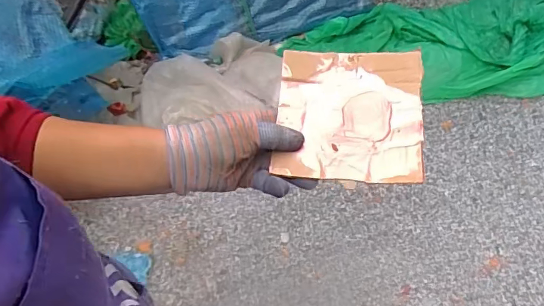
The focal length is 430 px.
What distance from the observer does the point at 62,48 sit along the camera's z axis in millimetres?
1316

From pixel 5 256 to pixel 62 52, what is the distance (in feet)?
3.99

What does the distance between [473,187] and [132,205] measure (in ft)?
3.54

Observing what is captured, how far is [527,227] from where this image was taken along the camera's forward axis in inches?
49.38

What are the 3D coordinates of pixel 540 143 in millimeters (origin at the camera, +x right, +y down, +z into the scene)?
(917, -27, 1352)

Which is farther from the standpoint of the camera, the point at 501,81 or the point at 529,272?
the point at 501,81

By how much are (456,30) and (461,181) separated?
56.4cm

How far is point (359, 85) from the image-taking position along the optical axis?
46.3 centimetres

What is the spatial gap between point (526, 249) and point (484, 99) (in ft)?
1.75

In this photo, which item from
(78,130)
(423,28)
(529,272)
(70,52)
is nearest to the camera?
(78,130)

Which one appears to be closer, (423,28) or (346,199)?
(346,199)

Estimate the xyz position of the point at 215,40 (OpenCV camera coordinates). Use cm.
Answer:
(-18.8, -39.7, 154.4)

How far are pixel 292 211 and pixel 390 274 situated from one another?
35.1 centimetres

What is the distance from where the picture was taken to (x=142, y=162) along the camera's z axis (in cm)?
40.9

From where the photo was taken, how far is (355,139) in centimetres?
44.0

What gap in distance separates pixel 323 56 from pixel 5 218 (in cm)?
32.6

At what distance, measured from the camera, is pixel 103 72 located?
1591 millimetres

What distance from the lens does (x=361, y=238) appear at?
1.32m

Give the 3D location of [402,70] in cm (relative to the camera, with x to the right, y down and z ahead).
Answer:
(14.2, -8.9, 44.8)

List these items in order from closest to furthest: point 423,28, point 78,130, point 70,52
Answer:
point 78,130 < point 70,52 < point 423,28

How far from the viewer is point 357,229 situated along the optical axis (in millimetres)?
1329

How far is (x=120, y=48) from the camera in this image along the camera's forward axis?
144.7cm

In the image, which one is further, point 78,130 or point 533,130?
point 533,130
